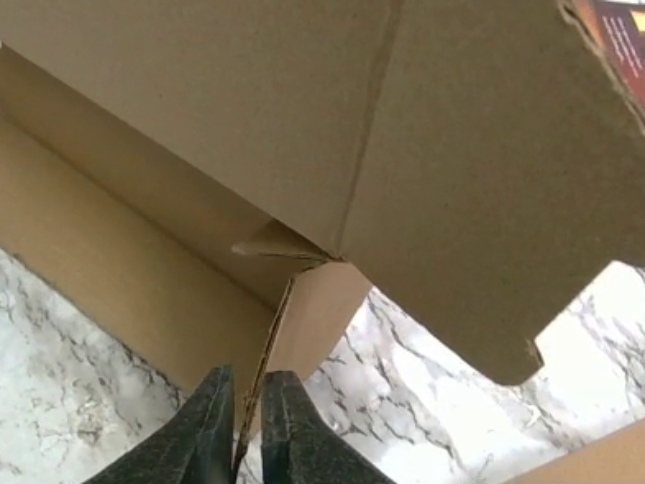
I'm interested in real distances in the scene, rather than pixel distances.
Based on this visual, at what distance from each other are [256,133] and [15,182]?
179 millimetres

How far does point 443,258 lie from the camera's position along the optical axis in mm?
108

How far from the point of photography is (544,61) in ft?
0.267

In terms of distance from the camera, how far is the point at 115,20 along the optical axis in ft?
0.410

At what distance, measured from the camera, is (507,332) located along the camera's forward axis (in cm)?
10.8

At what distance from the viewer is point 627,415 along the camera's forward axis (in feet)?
0.934

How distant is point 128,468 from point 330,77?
6.5 cm

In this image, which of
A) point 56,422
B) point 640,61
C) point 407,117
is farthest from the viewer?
point 640,61

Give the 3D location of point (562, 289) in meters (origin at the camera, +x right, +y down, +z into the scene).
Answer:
(0.035, 0.007, 0.097)

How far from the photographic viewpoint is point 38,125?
0.259 meters

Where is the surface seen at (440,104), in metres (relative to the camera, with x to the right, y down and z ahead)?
(0.016, -0.019, 0.092)

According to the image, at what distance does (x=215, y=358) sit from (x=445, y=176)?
0.534 feet

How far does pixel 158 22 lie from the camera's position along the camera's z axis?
118mm

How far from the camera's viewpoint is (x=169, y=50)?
12.0 centimetres

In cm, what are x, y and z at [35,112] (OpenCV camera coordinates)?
(-11.4, -5.1, 25.4)

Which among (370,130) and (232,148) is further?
(232,148)

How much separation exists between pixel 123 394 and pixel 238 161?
0.143 m

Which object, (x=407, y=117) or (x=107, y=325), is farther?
(x=107, y=325)

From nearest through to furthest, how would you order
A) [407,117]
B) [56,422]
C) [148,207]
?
[407,117]
[56,422]
[148,207]

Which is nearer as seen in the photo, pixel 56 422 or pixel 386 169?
pixel 386 169

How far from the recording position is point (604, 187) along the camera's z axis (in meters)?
0.086

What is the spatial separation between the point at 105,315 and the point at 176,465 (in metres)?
0.168

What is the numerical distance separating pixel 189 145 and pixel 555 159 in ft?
0.240
